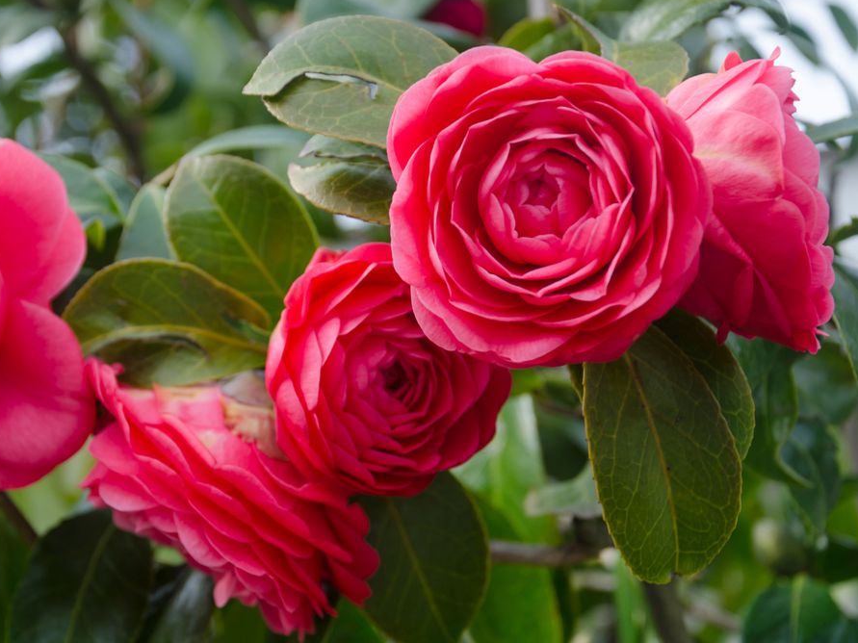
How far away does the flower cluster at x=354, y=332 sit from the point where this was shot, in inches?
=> Looks like 13.9 inches.
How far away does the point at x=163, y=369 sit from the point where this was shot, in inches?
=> Looks like 15.7 inches.
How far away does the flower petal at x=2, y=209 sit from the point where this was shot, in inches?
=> Looks like 14.7 inches.
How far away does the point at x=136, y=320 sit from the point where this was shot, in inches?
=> Looks like 15.9 inches.
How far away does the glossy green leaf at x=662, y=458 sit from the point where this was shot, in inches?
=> Looks like 13.9 inches.
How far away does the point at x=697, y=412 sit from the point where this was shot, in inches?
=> Looks like 13.8 inches.
